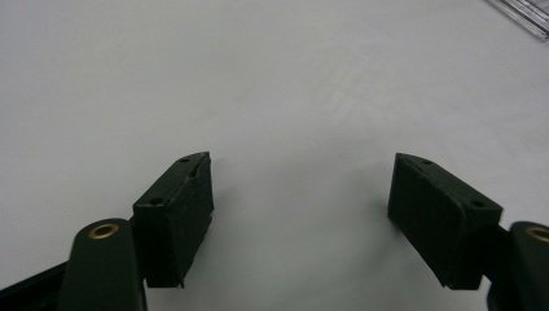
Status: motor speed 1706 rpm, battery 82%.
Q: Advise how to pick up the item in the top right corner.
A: Grip it gently by its edges.
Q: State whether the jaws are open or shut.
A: Open
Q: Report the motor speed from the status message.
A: The motor speed is 1706 rpm.
Q: closer to camera: the surface at (455,48) or the surface at (468,250)?
A: The surface at (468,250).
Q: Depth reading at the surface at (414,255)? No need to be exact.
A: 10 centimetres.
Q: quick q: the surface at (447,237) under 11 centimetres from the cam?
A: Yes.
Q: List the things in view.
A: Two black gripper fingers, a pale surface, a clear shiny object
Q: Tell me whether the surface at (259,189) is closer to the camera than the point at (521,14).
A: Yes.
